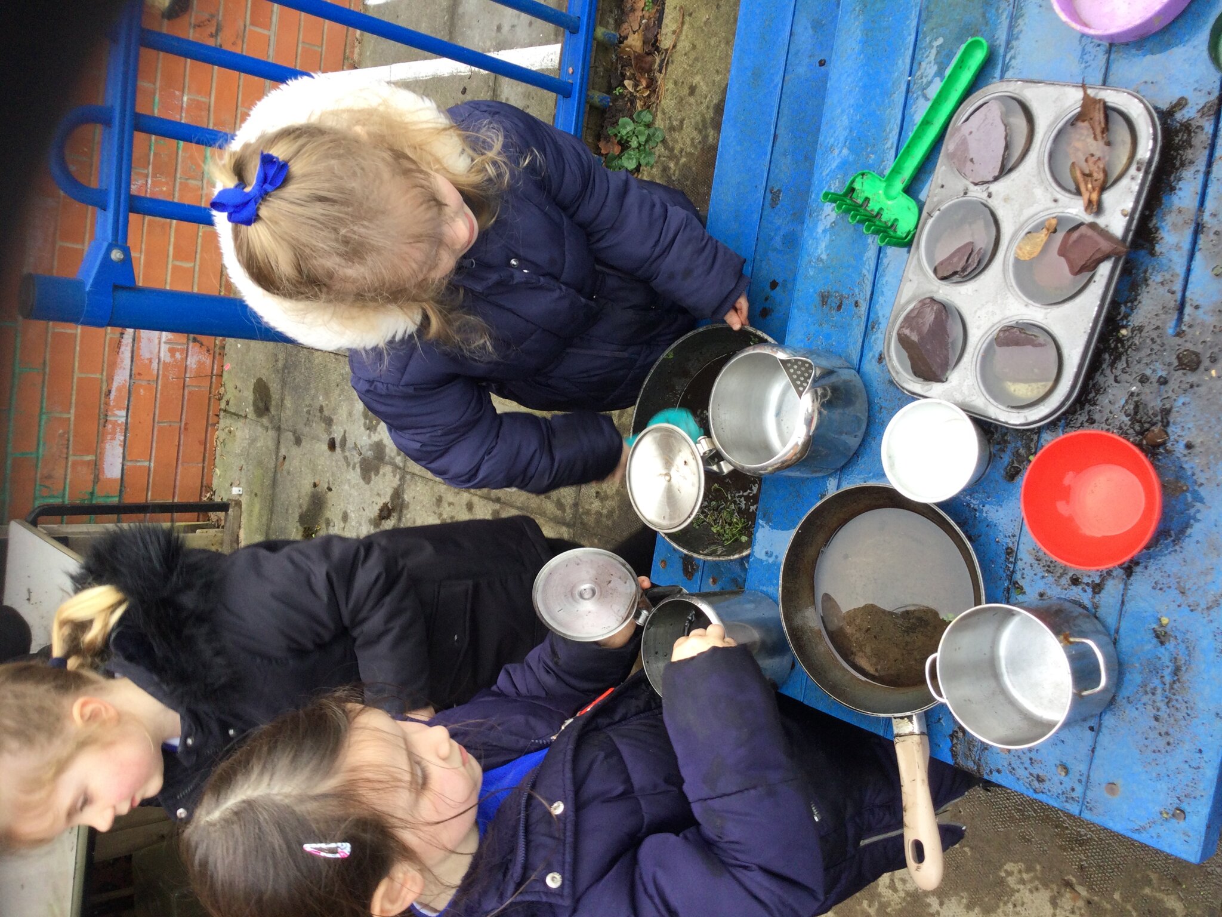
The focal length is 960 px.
How long is the metal muffin tin in reality?
0.289 meters

What depth does the camera see the red plastic bowl seen at x=1091, y=499 at?
0.790 meters

What does the metal frying pan measure lengthwise?
0.402 meters

Would you mind estimating how wide the metal muffin tin is?
0.170 meters

